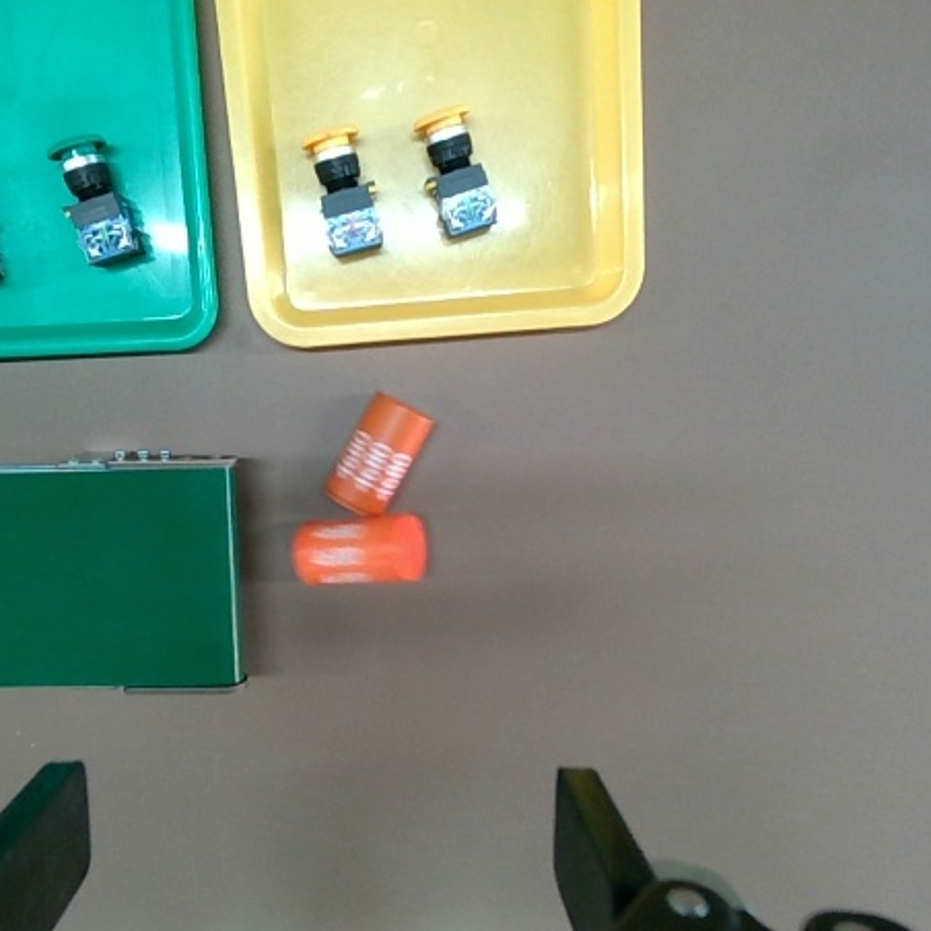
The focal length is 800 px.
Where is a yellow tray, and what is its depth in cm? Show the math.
Location: (542, 268)
Endpoints: (235, 174), (643, 174)
Apparent size = 643 - 235 = 408 px
Real size: about 26.9 cm
Distance = focal length * real size / apparent size = 800 * 26.9 / 408 = 52.7 cm
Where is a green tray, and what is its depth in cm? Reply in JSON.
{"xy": [29, 312], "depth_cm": 55.9}
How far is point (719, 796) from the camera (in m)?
0.630
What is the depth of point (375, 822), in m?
0.635
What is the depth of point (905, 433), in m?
0.574
